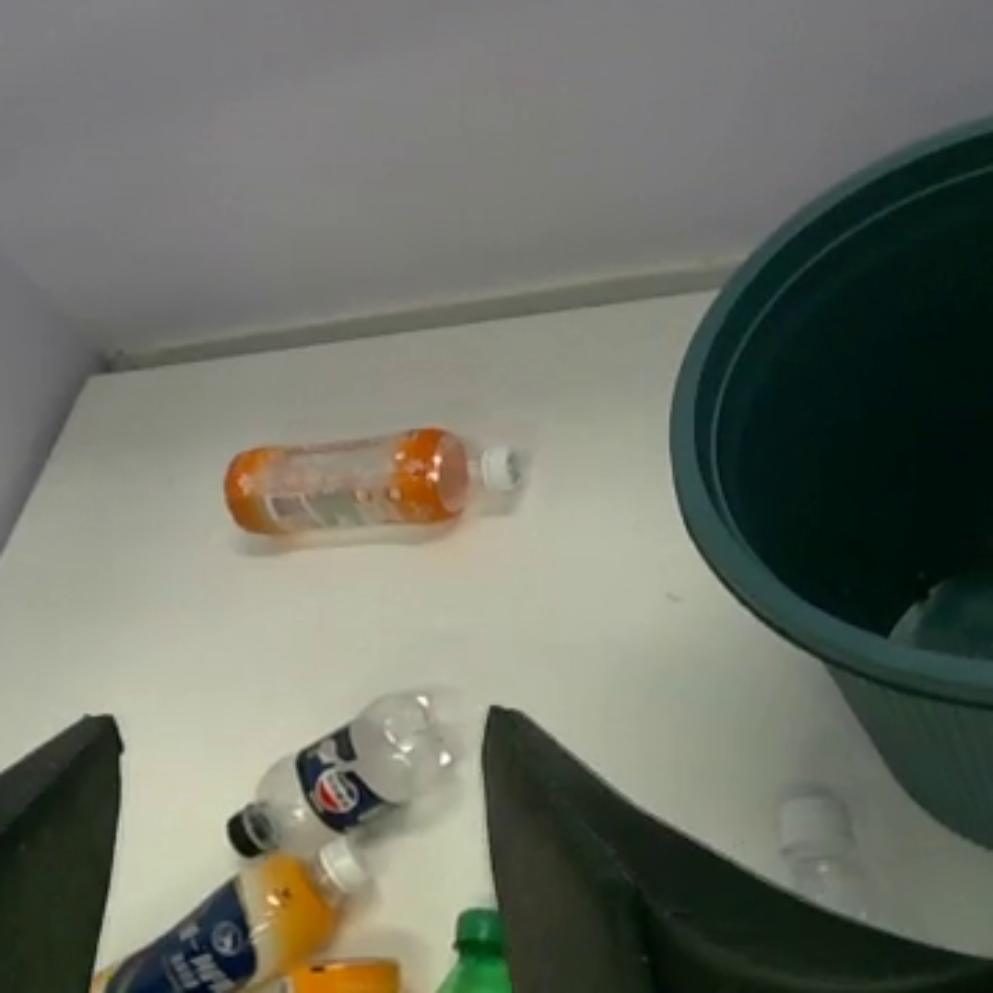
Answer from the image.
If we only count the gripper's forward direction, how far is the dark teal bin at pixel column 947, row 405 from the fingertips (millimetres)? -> Roughly 274 millimetres ahead of the tips.
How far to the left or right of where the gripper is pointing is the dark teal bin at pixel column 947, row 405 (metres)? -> From here, 0.264 metres to the right.
